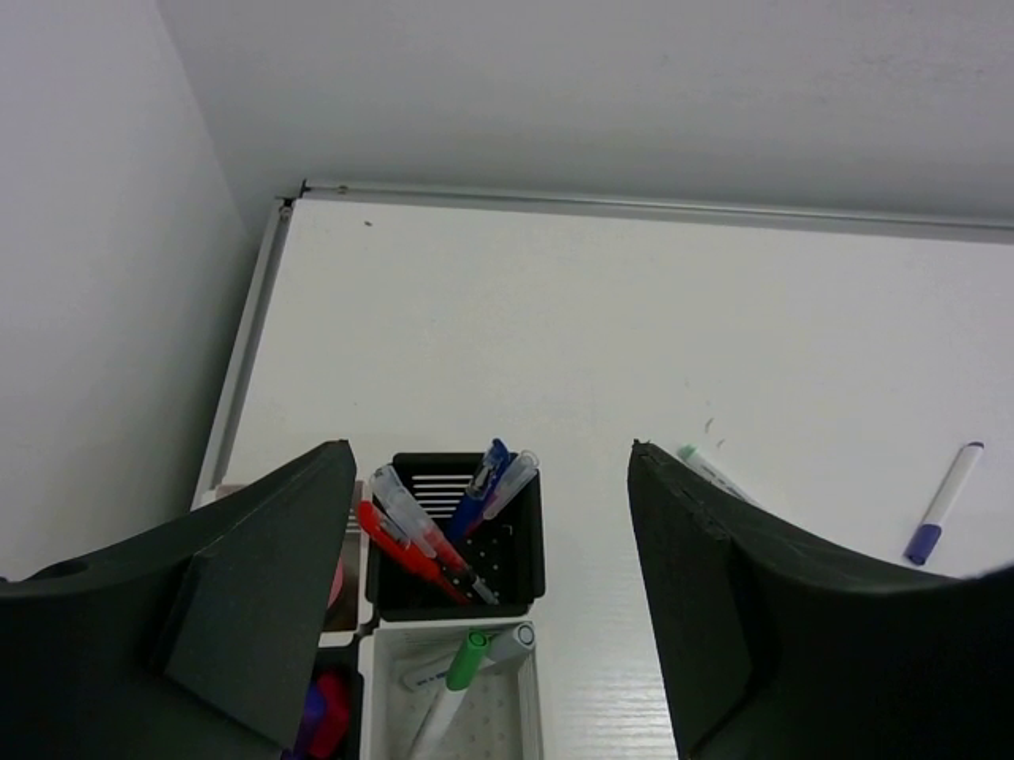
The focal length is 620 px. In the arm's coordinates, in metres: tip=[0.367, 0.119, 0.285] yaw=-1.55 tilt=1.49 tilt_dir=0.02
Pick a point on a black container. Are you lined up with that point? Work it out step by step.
Black container: pixel (501, 550)
Going straight down, the gripper lands at: (481, 632)
Gap right in the image ≈ 0.013 m
Gap up in the image ≈ 0.074 m
Image right, in the arm's axes = (cos(yaw), sin(yaw)) = (cos(-1.55), sin(-1.55)) = (0.021, -1.000)
Image up, in the arm's axes = (-sin(yaw), cos(yaw)) = (1.000, 0.021)
Move = gap right * image right + gap up * image up = 0.013 * (0.021, -1.000) + 0.074 * (1.000, 0.021) = (0.074, -0.011) m
Goal = tip + move = (0.367, 0.119) + (0.074, -0.011) = (0.441, 0.108) m
Length of the move = sqrt(0.074^2 + (-0.011)^2) = 0.075 m
Lined up (within 0.02 m)? 0.075 >= 0.02, so no
